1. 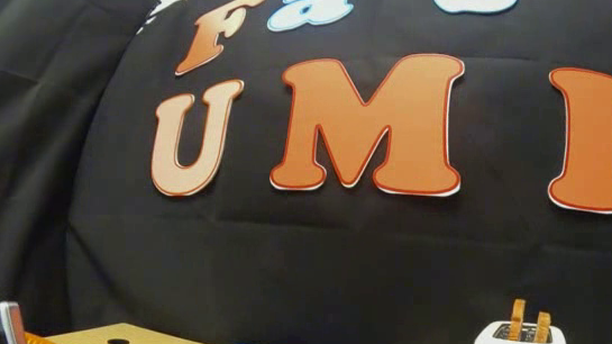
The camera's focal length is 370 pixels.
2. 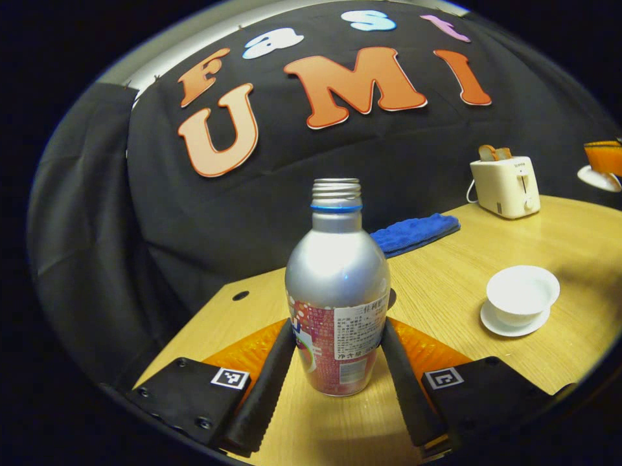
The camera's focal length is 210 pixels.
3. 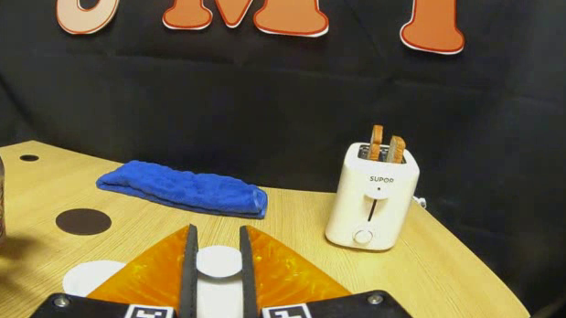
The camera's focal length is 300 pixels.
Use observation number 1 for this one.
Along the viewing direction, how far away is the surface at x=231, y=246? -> approximately 76.0cm
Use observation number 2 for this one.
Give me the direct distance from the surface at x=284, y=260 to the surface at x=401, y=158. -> approximately 50.2cm
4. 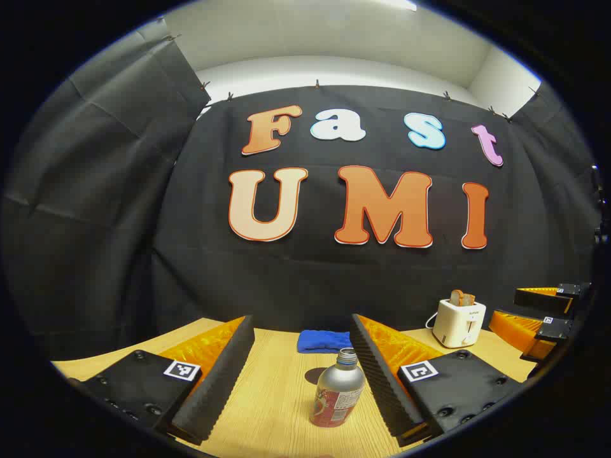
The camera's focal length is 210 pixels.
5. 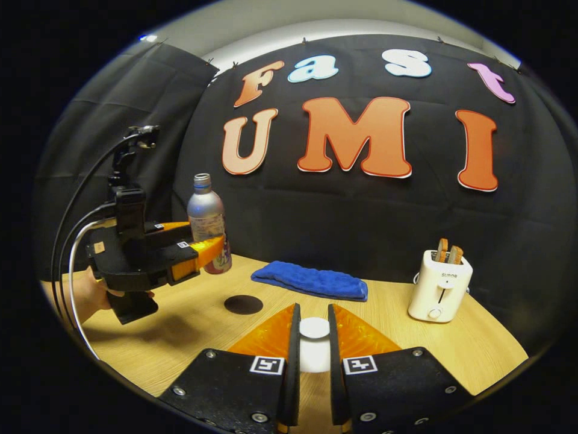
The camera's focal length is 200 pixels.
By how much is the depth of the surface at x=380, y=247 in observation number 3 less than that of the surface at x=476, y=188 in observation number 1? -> 10.9cm
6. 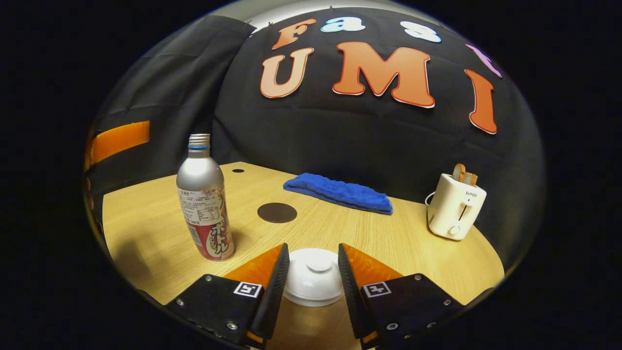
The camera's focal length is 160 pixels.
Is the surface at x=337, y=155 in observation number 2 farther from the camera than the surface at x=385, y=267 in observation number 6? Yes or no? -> yes
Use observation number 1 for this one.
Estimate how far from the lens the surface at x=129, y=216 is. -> approximately 92.0cm
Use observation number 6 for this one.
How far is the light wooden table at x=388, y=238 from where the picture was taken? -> approximately 29.7cm
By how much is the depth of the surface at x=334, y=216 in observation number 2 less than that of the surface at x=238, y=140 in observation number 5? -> 68.9cm
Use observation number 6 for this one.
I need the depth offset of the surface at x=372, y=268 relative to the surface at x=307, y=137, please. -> approximately -52.1cm
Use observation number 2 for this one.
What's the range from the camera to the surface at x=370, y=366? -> approximately 12.1cm
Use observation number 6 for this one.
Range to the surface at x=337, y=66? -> approximately 45.6cm
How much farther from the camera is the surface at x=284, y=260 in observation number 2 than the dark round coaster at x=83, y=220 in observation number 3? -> 24.5cm
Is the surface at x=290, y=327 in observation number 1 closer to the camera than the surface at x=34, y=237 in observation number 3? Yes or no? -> no
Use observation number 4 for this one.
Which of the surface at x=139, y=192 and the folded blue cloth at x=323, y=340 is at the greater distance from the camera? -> the surface at x=139, y=192
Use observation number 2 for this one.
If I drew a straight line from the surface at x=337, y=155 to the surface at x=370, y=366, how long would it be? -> approximately 54.4cm
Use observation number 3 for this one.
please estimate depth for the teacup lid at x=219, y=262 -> approximately 12.6cm
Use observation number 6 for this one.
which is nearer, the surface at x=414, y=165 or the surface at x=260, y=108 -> the surface at x=414, y=165
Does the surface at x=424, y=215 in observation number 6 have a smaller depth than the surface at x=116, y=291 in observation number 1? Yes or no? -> yes
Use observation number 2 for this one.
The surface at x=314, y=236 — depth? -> approximately 10.9cm
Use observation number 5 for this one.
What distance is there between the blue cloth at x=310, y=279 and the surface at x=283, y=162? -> approximately 47.1cm
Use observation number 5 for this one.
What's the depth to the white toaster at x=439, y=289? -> approximately 28.1cm
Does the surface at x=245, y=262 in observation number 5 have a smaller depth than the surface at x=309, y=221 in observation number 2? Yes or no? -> no
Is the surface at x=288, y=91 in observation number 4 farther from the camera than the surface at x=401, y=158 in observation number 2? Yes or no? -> yes
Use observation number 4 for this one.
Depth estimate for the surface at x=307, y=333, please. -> approximately 59.9cm
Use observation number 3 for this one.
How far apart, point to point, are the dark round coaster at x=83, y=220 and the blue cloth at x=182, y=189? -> approximately 21.2cm
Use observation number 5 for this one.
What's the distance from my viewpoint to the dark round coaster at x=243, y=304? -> approximately 42.8cm
